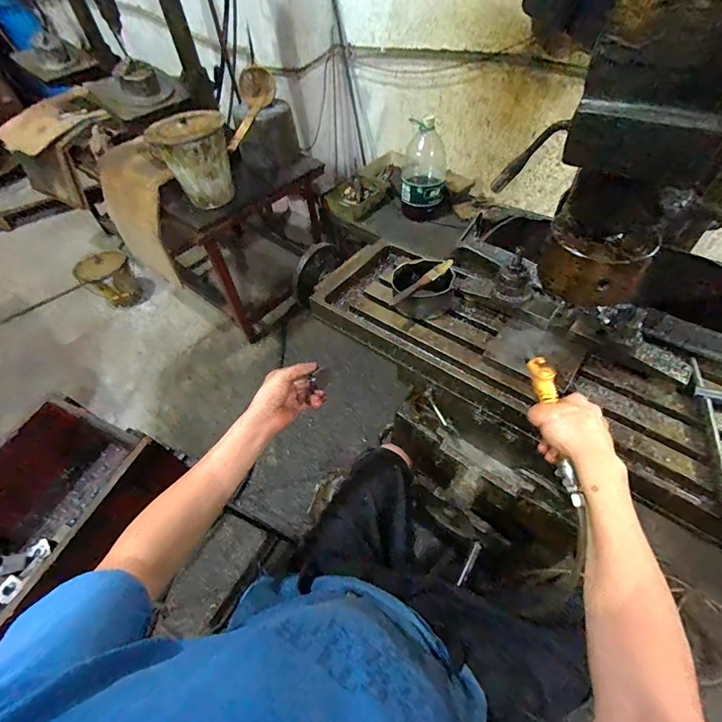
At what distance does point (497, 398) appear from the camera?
23.33 inches

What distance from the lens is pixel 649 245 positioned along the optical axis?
1.464 ft

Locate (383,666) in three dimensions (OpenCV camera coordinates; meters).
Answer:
(0.019, 0.260, 0.325)

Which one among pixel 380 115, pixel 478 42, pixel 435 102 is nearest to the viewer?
pixel 478 42

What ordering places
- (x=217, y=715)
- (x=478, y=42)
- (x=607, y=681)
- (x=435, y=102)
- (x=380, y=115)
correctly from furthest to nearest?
1. (x=380, y=115)
2. (x=435, y=102)
3. (x=478, y=42)
4. (x=607, y=681)
5. (x=217, y=715)

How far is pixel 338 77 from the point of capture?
1.885m

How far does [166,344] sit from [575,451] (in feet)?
6.318

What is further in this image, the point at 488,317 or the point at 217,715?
the point at 488,317

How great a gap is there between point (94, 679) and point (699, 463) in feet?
2.160

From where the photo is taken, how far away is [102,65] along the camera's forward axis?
1.975m

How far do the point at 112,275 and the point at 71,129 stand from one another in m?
0.700

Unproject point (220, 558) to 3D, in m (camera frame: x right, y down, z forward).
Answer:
(-0.468, 0.656, 1.270)

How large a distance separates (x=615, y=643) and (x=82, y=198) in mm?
2834

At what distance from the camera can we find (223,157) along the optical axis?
1309 mm

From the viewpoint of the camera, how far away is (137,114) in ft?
4.464

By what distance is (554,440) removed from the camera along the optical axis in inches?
17.13

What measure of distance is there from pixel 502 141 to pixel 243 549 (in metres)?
1.878

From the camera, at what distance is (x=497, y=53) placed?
144.9cm

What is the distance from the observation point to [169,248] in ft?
6.759

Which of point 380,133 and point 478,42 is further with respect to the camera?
point 380,133

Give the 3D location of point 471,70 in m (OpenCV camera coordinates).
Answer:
(0.445, -1.174, 1.546)

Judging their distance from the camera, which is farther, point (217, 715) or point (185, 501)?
point (185, 501)

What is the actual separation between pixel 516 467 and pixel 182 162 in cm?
134.4
